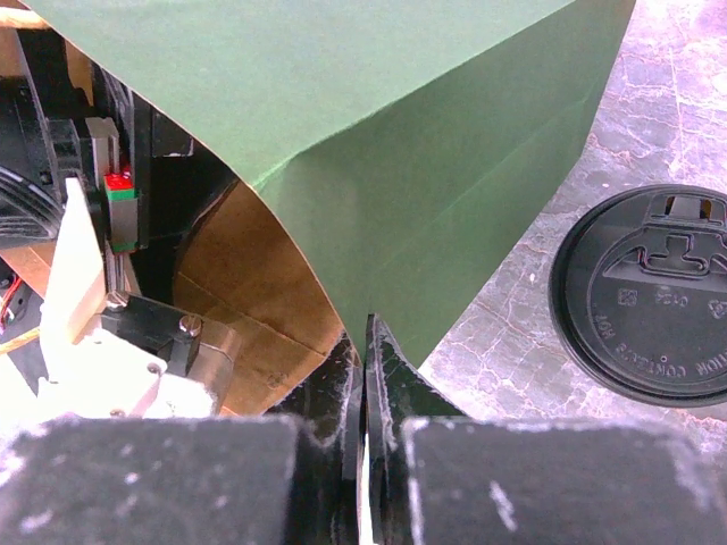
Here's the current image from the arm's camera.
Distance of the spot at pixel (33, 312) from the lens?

Around 46.4cm.

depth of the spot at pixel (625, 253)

The depth is 19.2cm.

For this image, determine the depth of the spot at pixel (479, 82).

It's roughly 14.0cm from the lens.

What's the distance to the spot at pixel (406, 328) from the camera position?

16.5cm or so.

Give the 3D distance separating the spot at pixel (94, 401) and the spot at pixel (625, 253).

19.0cm or so.

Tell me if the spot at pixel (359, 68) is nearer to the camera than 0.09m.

no

